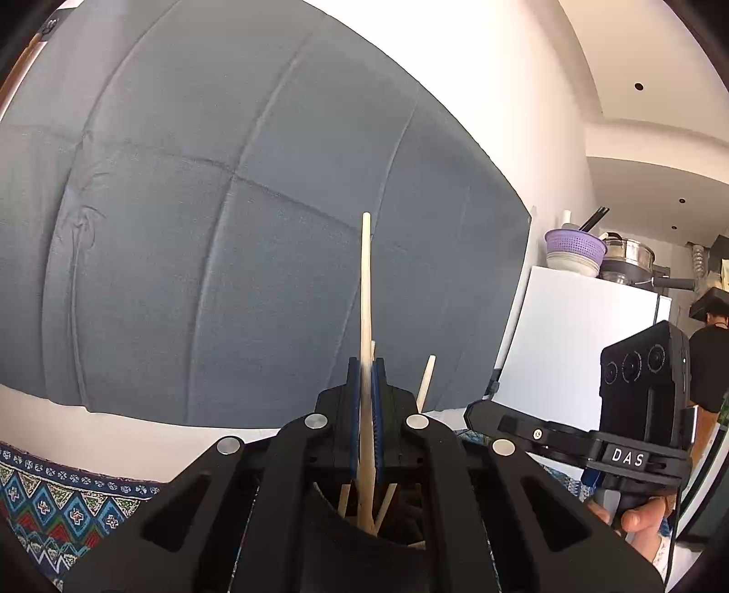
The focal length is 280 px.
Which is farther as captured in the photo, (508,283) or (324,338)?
(508,283)

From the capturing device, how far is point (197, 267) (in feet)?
0.853

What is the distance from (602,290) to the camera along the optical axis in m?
0.606

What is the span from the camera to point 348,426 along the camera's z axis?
0.080m

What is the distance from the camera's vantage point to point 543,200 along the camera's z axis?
80.4 cm

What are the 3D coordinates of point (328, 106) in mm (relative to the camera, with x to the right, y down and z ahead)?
(-45, -250, 306)

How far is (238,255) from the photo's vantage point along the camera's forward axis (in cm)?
28.6

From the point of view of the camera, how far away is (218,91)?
0.725 feet

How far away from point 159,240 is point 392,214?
31.7cm

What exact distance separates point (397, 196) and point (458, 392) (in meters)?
0.509

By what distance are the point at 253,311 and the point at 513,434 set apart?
28.6 cm

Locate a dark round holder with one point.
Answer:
(364, 538)

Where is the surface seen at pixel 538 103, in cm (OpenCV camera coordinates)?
(64.7, -71.3, 69.7)

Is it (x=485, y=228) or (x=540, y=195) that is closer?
(x=485, y=228)

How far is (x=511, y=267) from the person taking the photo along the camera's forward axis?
0.714 metres

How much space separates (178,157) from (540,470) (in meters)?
0.347

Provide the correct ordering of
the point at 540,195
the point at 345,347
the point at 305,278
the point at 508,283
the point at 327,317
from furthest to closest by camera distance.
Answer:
the point at 540,195 → the point at 508,283 → the point at 345,347 → the point at 327,317 → the point at 305,278

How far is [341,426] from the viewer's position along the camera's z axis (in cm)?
8.0
